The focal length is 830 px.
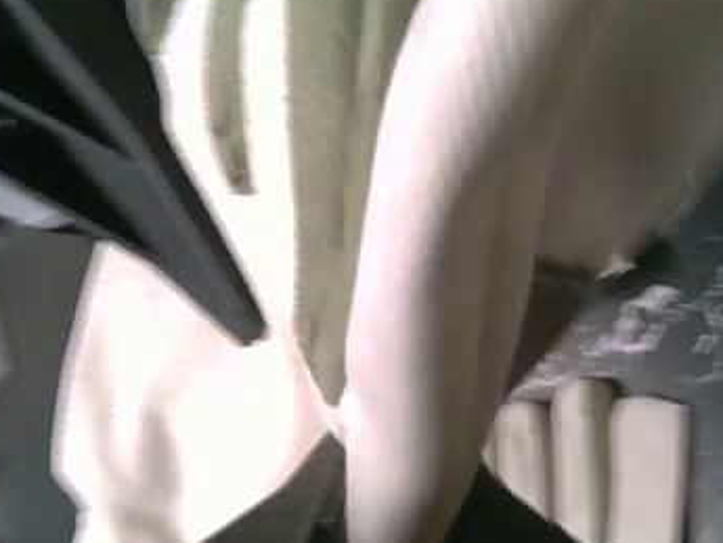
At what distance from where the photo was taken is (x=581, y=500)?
0.432 metres

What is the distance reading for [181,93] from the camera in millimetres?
143

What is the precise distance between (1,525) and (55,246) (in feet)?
0.990

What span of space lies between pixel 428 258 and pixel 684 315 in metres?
0.381

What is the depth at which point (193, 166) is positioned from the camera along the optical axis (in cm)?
14.5

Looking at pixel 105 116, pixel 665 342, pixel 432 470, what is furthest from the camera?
pixel 665 342

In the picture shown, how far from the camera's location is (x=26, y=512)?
0.843m

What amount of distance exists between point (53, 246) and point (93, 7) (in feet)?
2.523

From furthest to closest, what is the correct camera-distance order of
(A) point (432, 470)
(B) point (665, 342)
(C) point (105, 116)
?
(B) point (665, 342), (C) point (105, 116), (A) point (432, 470)

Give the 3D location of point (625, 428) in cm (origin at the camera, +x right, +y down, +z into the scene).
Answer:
(13.9, 8.3, 42.2)

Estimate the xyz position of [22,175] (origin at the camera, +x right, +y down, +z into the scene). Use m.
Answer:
(-0.072, -0.020, 0.180)

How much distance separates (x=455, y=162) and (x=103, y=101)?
89mm

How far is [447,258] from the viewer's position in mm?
77

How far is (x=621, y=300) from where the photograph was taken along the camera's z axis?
445mm

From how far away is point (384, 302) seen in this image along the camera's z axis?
0.258ft

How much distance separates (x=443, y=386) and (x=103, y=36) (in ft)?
0.307

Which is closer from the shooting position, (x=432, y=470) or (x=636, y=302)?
(x=432, y=470)

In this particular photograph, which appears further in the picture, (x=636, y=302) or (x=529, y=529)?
(x=636, y=302)

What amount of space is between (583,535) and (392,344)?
39.3cm

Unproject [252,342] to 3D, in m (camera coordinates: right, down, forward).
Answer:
(-0.021, 0.014, 0.160)

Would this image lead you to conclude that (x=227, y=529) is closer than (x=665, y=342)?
Yes

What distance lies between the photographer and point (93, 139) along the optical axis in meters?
0.159

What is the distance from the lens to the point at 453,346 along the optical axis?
3.15 inches
